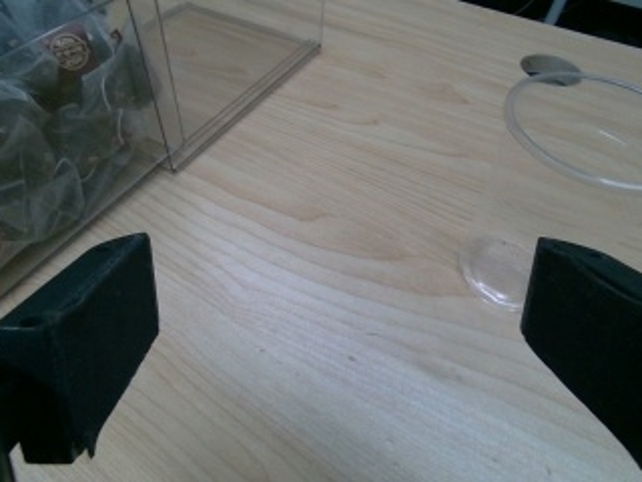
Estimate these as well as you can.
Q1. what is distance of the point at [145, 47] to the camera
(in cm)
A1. 21.1 cm, roughly.

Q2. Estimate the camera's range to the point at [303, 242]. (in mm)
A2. Roughly 239 mm.

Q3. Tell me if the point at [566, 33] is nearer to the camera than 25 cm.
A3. No.

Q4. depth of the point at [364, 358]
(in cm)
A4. 19.8 cm or so.

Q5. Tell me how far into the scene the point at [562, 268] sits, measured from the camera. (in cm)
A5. About 8.3 cm.

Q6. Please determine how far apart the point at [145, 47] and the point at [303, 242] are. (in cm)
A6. Close to 12.6 cm.

